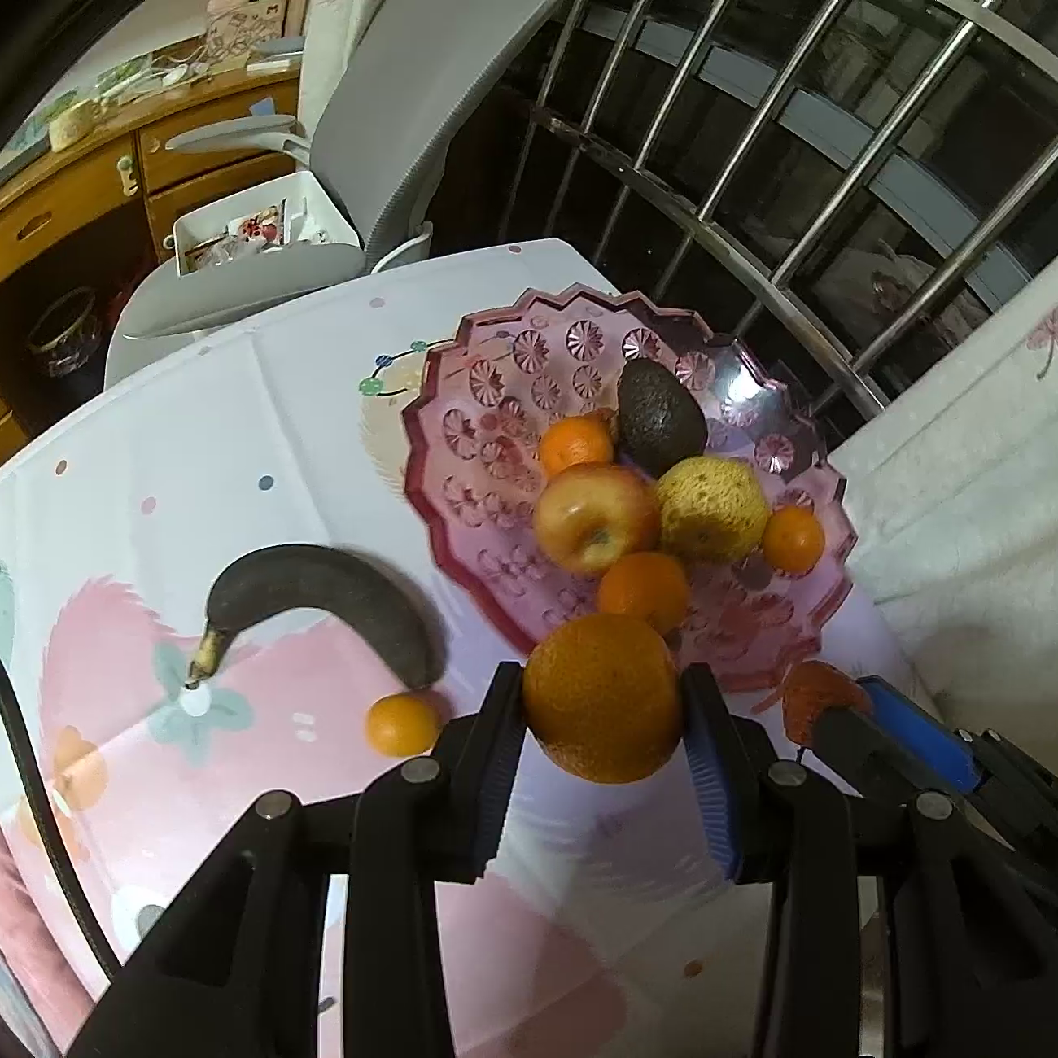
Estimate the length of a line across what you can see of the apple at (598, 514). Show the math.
Real size ~ 6.3 cm
Edges: (539, 543), (651, 488)
Size in the image = sqrt((651 - 539)**2 + (543 - 488)**2) = 125 px
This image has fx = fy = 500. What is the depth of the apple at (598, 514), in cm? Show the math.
Depth = focal length * real size / size in the image = 500 * 6.3 / 125 = 25.2 cm
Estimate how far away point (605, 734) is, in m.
0.10
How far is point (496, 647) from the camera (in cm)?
26.8
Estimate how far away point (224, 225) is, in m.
0.50
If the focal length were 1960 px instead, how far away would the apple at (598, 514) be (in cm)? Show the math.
Depth = focal length * real size / size in the image = 1960 * 6.3 / 125 = 98.8 cm
